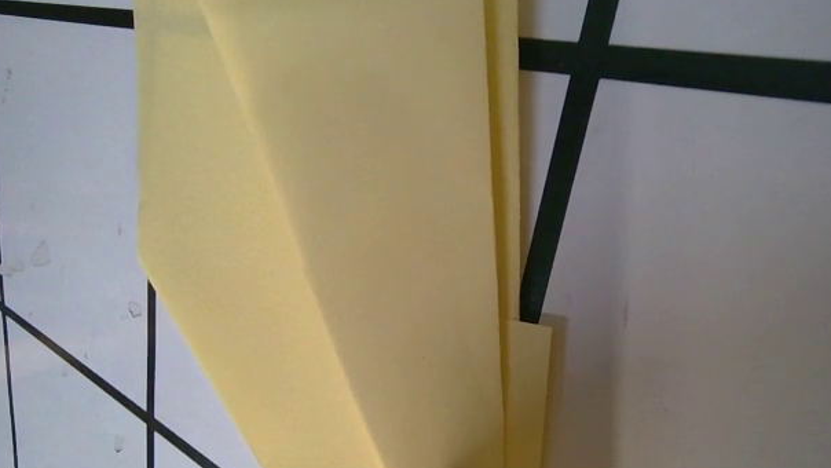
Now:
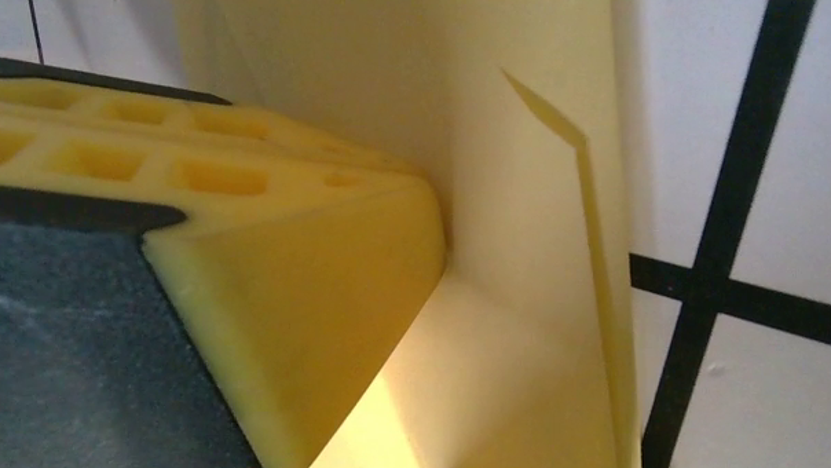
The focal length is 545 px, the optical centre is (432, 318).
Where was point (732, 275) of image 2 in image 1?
[611, 41]
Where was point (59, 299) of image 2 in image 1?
out of view
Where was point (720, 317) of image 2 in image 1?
[601, 82]
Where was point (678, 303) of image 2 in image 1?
[567, 77]
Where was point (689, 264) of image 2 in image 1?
[576, 39]
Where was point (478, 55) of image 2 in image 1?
out of view
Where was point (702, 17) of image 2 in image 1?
out of view
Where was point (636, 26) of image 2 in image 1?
out of view
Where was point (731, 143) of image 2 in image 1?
out of view
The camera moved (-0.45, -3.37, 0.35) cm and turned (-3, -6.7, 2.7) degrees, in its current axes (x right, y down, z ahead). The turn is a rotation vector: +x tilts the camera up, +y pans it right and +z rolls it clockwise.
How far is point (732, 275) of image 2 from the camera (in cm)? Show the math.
In image 1: (611, 41)
Lens distortion: small
With the camera's turn undone = (611, 41) rotated by (3, 6.7, -2.7) degrees = (676, -21)
Shift in y = -21 - 275 = -296 px
Pixels from centre = -21 - 318 = -339 px
Depth = (focal length * move down - pixels from centre * move ahead) / shift = (545 * (-3.37) - (-339) * 0.35) / (-296) = (-1836.65 - (-118.65)) / (-296) = -1718 / (-296) = 5.8 cm
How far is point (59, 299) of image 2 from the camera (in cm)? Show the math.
In image 1: out of view, so can't triangulate
Estimated depth: about 4.5 cm
